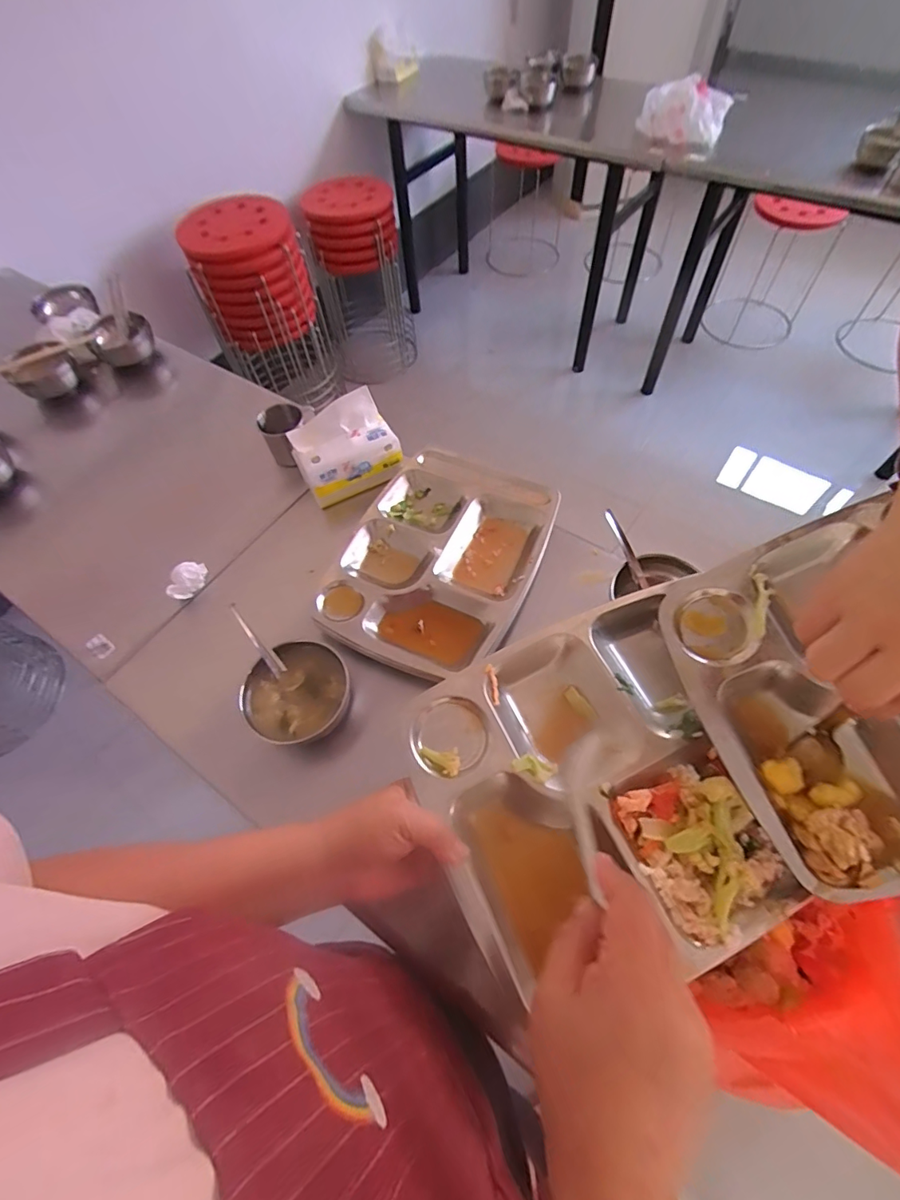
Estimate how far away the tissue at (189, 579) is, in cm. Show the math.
Opposite edges: (169, 581), (207, 581)
Real size ≈ 5.3 cm
Apparent size = 207 − 169 = 38 px
Focal length ≈ 490 px
Distance from the camera = focal length × real size / apparent size = 490 × 5.3 / 38 = 68.3 cm
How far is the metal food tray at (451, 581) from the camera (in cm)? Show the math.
Opposite edges: (484, 466), (388, 667)
Real size ≈ 30.8 cm
Apparent size = √((484 − 388)² + (667 − 466)²) = 223 px
Distance from the camera = focal length × real size / apparent size = 490 × 30.8 / 223 = 67.7 cm
